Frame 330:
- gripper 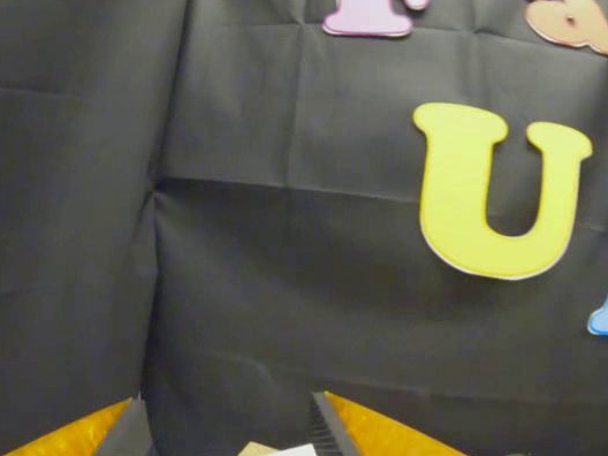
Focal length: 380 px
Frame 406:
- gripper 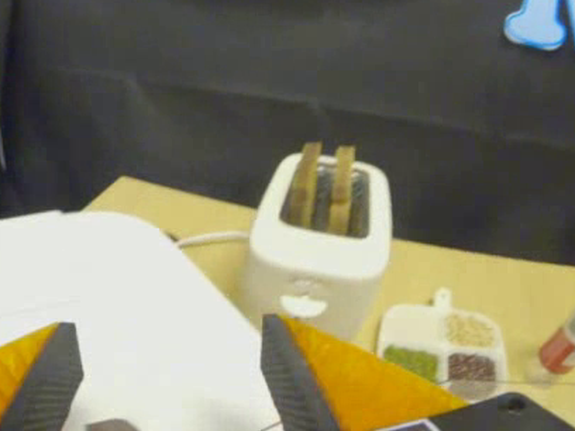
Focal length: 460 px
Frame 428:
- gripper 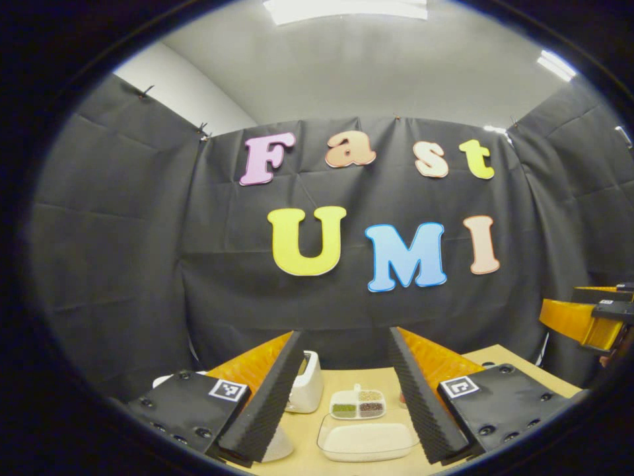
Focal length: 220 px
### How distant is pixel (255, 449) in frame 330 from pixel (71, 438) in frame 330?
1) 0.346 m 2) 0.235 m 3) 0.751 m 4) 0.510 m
3

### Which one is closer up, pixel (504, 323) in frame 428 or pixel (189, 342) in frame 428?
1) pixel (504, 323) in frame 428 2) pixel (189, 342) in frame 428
1

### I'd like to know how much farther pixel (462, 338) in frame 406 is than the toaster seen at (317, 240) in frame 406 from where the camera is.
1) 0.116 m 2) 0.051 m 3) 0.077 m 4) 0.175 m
1

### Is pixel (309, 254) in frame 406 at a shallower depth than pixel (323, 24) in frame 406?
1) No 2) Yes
2

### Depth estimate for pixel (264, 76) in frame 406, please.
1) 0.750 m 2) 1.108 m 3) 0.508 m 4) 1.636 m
1

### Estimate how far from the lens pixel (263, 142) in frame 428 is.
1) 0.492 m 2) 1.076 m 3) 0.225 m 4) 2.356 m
2

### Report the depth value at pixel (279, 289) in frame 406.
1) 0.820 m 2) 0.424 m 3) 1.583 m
2

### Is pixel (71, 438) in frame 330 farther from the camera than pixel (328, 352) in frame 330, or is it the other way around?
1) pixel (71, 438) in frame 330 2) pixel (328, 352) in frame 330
2

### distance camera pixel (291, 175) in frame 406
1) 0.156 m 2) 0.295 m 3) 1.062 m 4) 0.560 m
4

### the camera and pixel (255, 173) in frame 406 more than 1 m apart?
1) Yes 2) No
2

